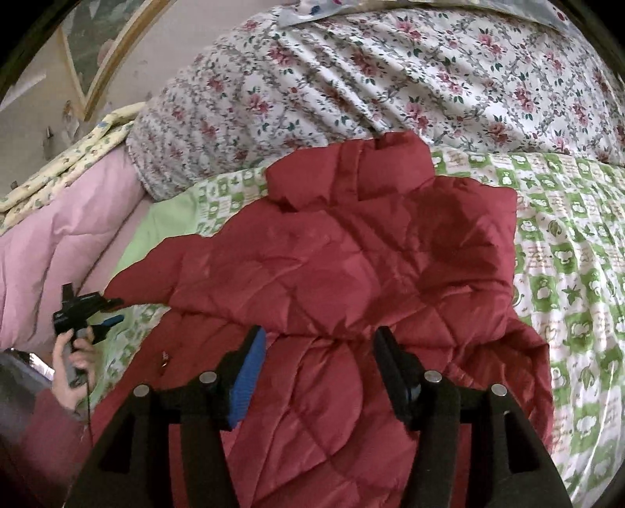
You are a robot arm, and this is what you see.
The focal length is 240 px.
Q: Give me the range from the camera to the red quilted jacket at x=351, y=281. (Unit: centimeters)
A: 22.6
Q: what's the real distance the red quilted jacket at x=351, y=281 to pixel x=495, y=217
(Unit: centimeters)
A: 15.6
Q: Find the depth of pixel x=495, y=217. (Unit: centimeters)
A: 17.7
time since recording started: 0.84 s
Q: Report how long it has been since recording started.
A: 0.84 s
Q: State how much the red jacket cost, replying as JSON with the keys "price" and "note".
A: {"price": null, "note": "The price can't be told from the photo."}
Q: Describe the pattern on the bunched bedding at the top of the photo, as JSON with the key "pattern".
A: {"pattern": "reddish-pink flowers with grey branching stems on a white background"}
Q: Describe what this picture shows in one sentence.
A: A red quilted jacket lies partly folded on a bed with a green and white patterned sheet and floral bedding behind it, while black gripper jaws reach in from the bottom and a hand holds a black device at the left.
